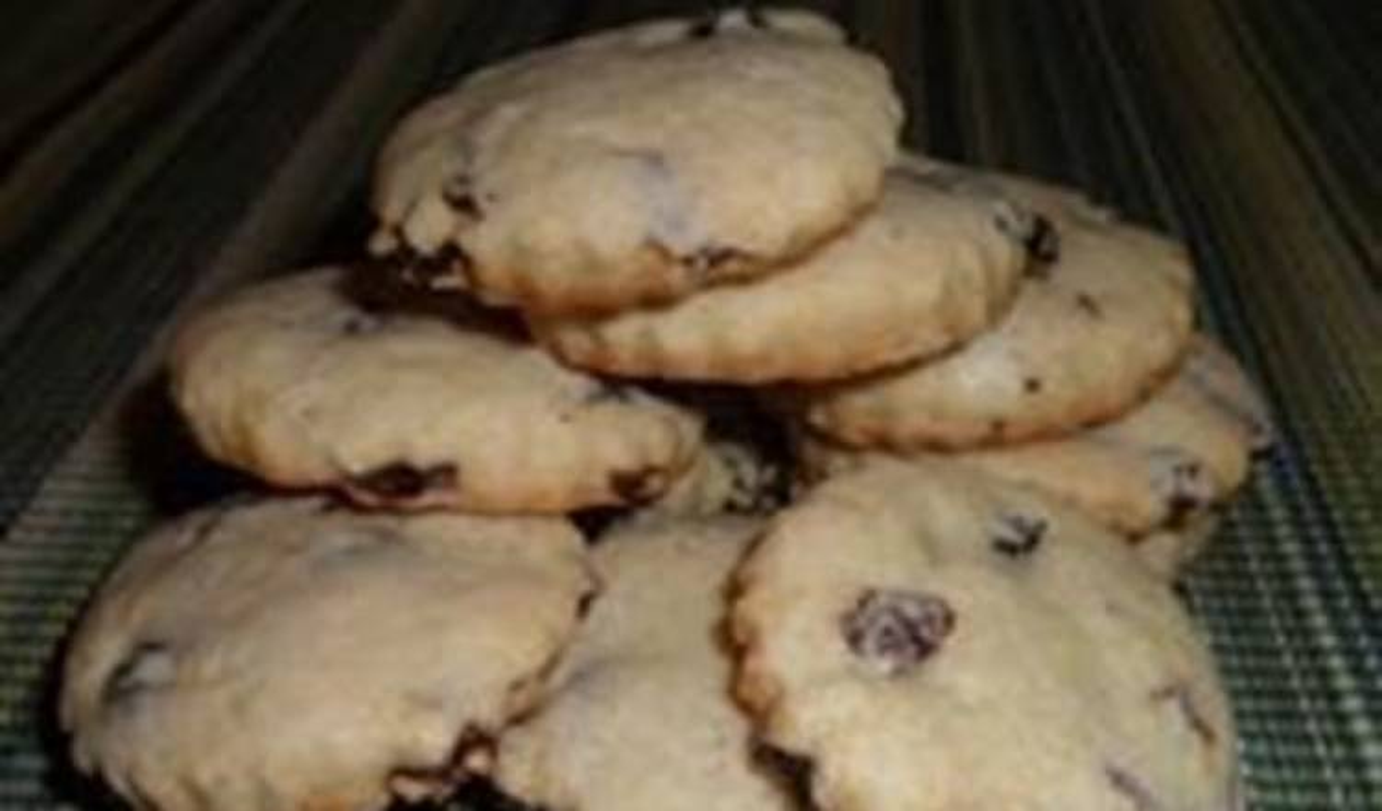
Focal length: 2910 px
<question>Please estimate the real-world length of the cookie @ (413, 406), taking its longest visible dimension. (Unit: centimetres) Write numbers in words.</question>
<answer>six centimetres</answer>
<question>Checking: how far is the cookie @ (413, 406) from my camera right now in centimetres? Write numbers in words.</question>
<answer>thirty-four centimetres</answer>
